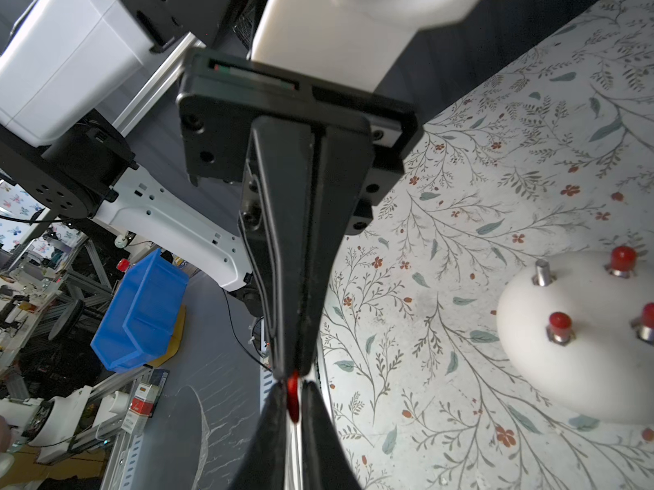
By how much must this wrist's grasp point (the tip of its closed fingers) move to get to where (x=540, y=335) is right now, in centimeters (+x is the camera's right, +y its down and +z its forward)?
(16.7, 1.3, 12.8)

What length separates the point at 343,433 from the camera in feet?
1.17

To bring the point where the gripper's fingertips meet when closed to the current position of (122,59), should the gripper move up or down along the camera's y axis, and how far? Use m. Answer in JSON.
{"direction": "up", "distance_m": 0.160}

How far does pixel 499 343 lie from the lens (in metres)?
0.32

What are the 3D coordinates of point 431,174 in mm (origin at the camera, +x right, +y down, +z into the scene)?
(179, -116, 503)

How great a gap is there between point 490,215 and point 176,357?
70.1 cm

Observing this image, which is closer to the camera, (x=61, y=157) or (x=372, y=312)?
(x=61, y=157)

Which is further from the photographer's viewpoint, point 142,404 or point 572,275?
point 142,404

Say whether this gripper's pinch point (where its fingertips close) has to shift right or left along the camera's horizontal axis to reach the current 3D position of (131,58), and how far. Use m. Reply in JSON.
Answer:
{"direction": "left", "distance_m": 0.114}

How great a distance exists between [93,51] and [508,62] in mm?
679

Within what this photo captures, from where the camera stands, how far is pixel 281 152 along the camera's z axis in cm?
9.1

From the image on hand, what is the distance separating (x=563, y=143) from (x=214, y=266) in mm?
490

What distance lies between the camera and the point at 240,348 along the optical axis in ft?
1.76

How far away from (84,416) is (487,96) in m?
1.20

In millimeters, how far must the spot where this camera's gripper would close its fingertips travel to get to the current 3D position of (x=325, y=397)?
335

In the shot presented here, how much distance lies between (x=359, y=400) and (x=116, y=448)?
615 mm

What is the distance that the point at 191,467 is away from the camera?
45.2 cm

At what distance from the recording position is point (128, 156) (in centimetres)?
27.8

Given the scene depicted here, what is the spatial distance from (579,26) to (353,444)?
2.282 feet

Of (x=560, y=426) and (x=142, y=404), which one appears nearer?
(x=560, y=426)

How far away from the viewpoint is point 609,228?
327mm

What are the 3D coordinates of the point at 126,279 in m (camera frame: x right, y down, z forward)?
(-0.540, 0.086, 0.682)

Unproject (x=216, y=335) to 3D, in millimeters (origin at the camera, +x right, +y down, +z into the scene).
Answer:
(-252, 190, 598)

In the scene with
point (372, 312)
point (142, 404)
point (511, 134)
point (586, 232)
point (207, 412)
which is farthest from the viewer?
point (142, 404)

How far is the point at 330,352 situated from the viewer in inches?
16.83

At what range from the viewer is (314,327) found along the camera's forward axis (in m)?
0.09

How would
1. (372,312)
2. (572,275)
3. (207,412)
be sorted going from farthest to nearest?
1. (207,412)
2. (372,312)
3. (572,275)
